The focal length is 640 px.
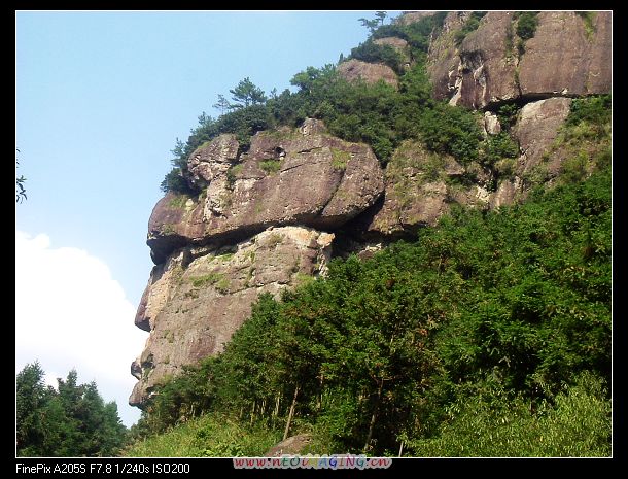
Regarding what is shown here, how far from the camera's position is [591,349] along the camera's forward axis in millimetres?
14750

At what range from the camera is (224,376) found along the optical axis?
2823 cm

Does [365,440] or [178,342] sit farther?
[178,342]

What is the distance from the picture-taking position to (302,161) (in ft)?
159

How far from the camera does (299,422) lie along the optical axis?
2138cm

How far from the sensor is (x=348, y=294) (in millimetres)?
22391

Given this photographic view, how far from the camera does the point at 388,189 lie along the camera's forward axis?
4847 cm

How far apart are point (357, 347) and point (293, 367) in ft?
14.9

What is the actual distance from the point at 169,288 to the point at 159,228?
16.9 ft

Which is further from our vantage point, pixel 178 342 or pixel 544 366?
pixel 178 342

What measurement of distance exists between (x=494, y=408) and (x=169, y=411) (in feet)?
76.6

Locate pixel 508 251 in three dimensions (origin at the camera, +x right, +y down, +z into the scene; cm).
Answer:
(855, 54, 2822)

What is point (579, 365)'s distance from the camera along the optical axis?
49.5 feet

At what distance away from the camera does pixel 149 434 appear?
35.5 meters

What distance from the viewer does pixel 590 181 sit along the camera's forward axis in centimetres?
3127

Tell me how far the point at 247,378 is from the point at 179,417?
11.6 m

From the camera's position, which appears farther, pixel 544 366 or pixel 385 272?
pixel 385 272

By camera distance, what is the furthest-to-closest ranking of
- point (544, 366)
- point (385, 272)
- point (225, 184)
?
point (225, 184)
point (385, 272)
point (544, 366)

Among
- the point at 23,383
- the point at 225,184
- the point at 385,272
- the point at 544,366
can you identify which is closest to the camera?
the point at 544,366

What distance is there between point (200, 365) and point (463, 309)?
778 inches

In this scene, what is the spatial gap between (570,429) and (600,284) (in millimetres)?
4856

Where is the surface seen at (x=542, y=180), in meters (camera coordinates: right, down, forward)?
(14.89, -3.83, 41.81)

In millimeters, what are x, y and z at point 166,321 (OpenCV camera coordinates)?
(-10935, 6096, 47406)
